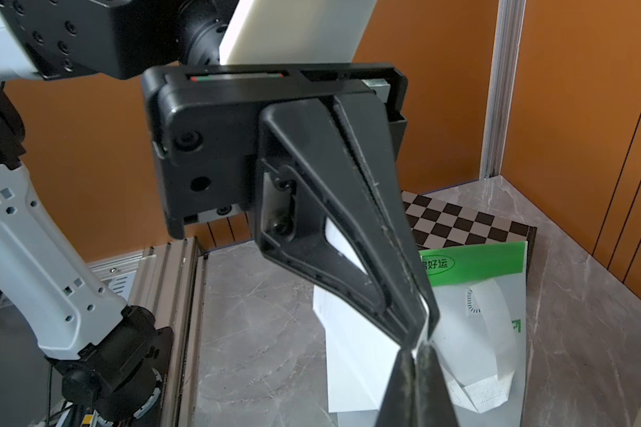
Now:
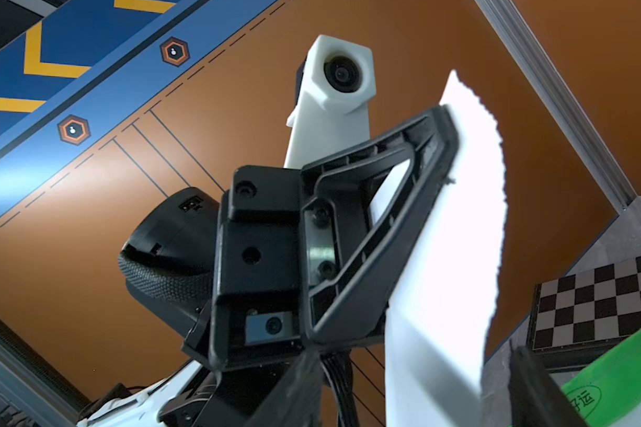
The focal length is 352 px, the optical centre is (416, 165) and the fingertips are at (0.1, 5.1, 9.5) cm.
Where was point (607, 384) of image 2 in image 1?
[460, 261]
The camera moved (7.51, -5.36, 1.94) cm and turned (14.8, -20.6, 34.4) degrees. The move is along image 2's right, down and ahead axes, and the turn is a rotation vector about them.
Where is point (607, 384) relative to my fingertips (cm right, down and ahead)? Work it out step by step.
In image 1: (460, 261)
Lens distortion: small, but non-square pixels can throw off triangulation
Depth ~ 24.0 cm
Right of the camera ~ 13.1 cm
Down from the camera ~ 14.0 cm
From the fingertips = (right, down, depth) - fingertips = (13.1, 14.0, 24.0) - (0.1, 5.1, 9.5) = (13.0, 8.9, 14.5) cm
Is that point where the fingertips would close? no
